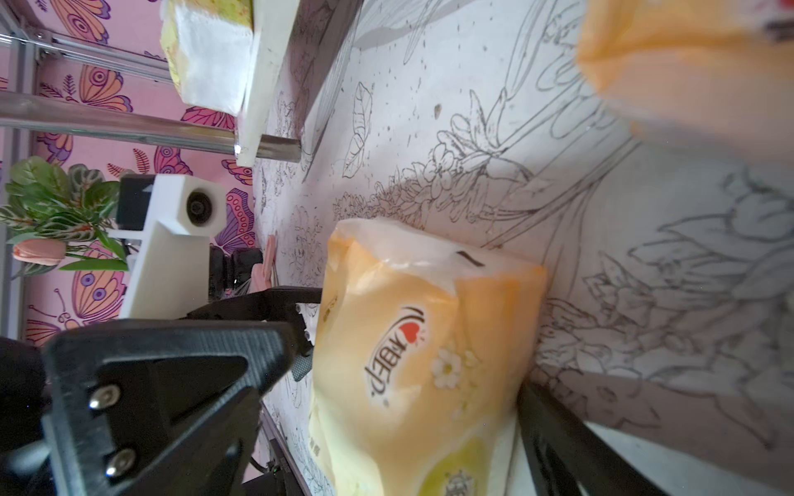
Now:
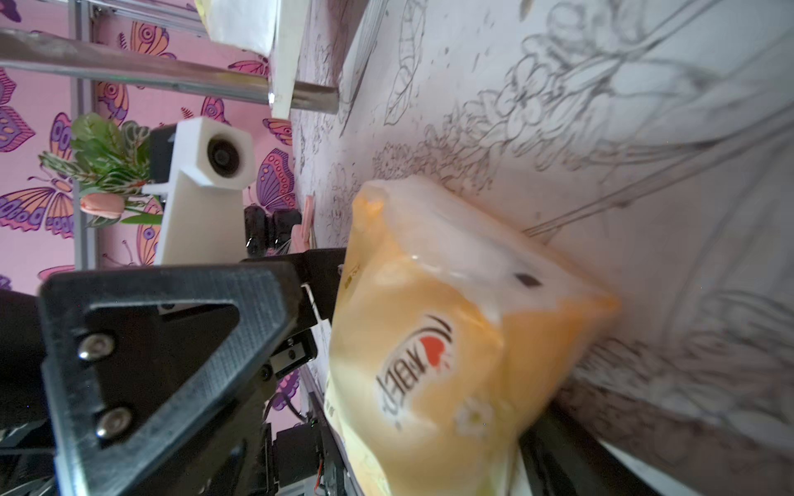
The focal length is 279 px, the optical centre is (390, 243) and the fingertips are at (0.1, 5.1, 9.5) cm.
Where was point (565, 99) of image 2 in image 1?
[464, 175]
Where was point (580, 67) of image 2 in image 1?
[470, 156]
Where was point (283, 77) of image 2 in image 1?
[250, 132]
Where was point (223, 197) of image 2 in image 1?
[195, 244]
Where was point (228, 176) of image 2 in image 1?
[201, 225]
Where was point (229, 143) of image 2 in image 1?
[205, 195]
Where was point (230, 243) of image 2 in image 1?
[195, 287]
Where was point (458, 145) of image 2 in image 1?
[400, 199]
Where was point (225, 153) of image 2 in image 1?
[200, 204]
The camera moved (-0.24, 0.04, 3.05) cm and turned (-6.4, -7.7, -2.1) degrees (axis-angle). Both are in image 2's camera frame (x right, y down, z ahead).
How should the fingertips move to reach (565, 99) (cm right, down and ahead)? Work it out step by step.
In image 1: (464, 175)
Lens distortion: small
Without the rotation = (464, 175) rotated by (6.4, 7.7, 2.1) degrees = (513, 140)
Shift in x = 513 - 565 = -52 px
Pixels from centre = 513 - 390 = 123 px
Depth = (focal length × move right - pixels from centre × move ahead) / shift = (279 × (-0.24) - 123 × 3.05) / (-52) = (-66.96 - 375.15) / (-52) = -442.11 / (-52) = 8.5 cm
Right of the camera ≈ 5.4 cm
Down from the camera ≈ -4.1 cm
Offset = (right, down, depth) - fingertips = (5.4, -4.1, 8.5) - (0.1, 5.1, 9.5) = (5.3, -9.2, -1.0) cm
Between the fingers? no
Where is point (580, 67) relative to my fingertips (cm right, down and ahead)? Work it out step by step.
In image 1: (470, 156)
Lens distortion: small
Without the rotation = (470, 156) rotated by (6.4, 7.7, 2.1) degrees = (521, 119)
Shift in x = 521 - 580 = -59 px
Pixels from centre = 521 - 390 = 131 px
Depth = (focal length × move right - pixels from centre × move ahead) / shift = (279 × (-0.24) - 131 × 3.05) / (-59) = (-66.96 - 399.55) / (-59) = -466.51 / (-59) = 7.9 cm
Right of the camera ≈ 5.4 cm
Down from the camera ≈ -4.7 cm
Offset = (right, down, depth) - fingertips = (5.4, -4.7, 7.9) - (0.1, 5.1, 9.5) = (5.3, -9.8, -1.6) cm
Between the fingers? no
